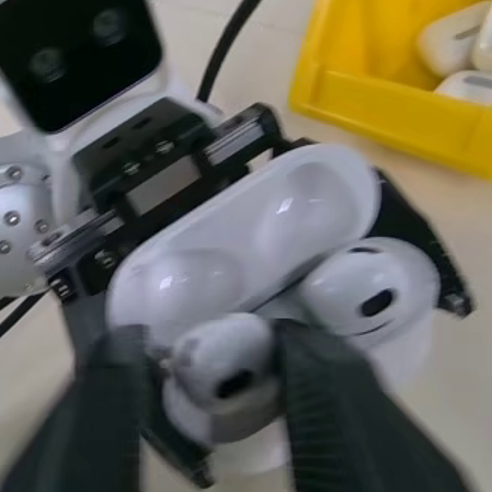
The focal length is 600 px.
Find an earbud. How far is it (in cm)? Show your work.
Location: (222, 390)
Endpoints: (213, 321), (226, 442)
Apparent span = sqrt((226 - 213)**2 + (442 - 321)**2) = 122 px
Physical span ~ 2.2 cm
Distance = focal length * physical span / apparent span = 600 * 2.2 / 122 = 10.8 cm
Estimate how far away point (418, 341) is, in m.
0.118
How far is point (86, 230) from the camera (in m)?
0.160
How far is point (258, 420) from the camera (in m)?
0.106
